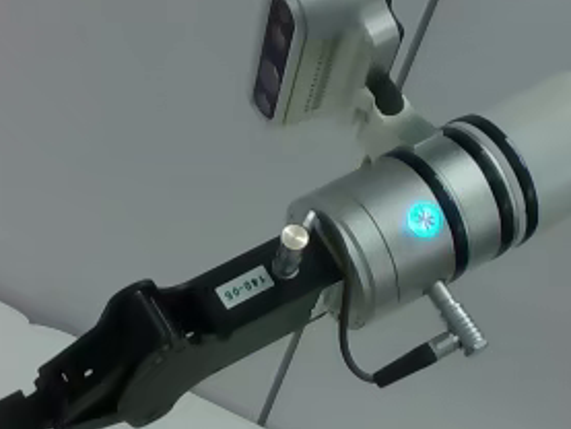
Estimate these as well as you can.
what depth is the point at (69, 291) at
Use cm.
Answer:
92.3 cm
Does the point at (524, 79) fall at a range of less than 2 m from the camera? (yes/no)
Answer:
yes
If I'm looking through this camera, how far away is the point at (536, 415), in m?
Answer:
0.831 m
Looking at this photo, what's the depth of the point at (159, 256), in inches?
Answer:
35.5 in
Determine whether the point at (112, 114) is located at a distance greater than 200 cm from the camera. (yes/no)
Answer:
no
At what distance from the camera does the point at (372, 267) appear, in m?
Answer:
0.490 m
